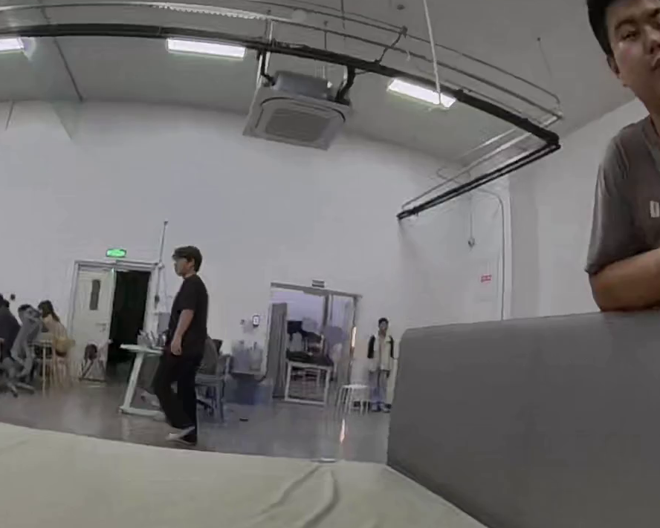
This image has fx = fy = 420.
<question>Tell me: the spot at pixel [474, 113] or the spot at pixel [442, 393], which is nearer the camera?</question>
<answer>The spot at pixel [442, 393].</answer>
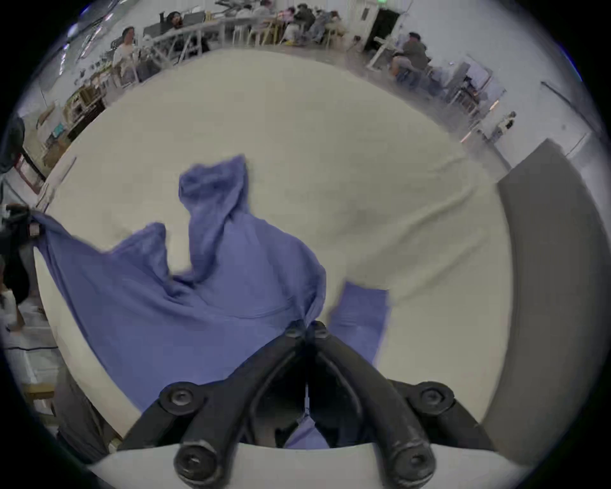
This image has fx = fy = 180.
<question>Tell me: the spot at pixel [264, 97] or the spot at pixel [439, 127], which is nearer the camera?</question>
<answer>The spot at pixel [264, 97].</answer>
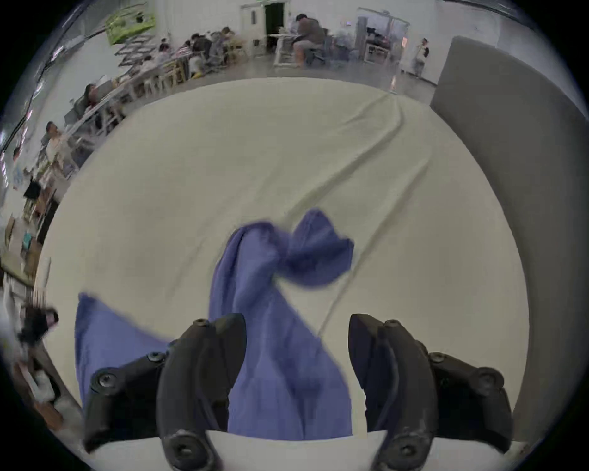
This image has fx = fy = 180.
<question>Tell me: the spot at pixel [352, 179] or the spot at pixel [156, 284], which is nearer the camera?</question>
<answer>The spot at pixel [156, 284].</answer>
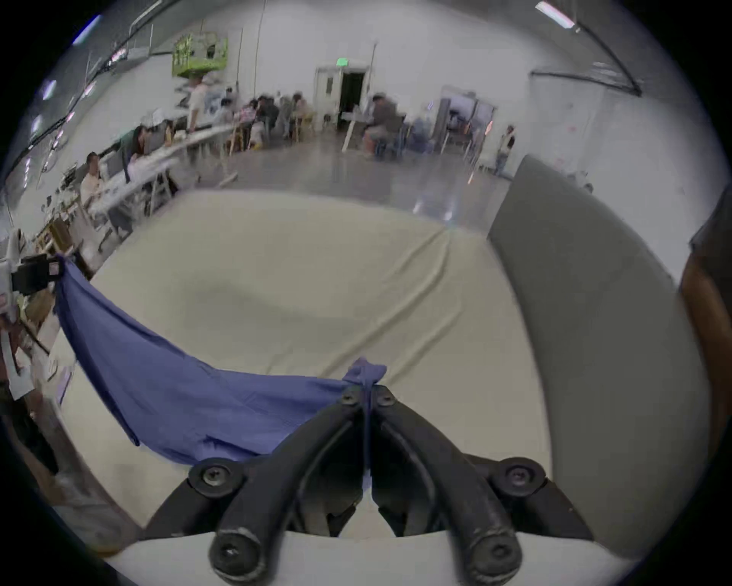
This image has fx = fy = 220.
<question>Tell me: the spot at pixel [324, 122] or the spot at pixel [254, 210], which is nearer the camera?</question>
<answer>The spot at pixel [254, 210].</answer>
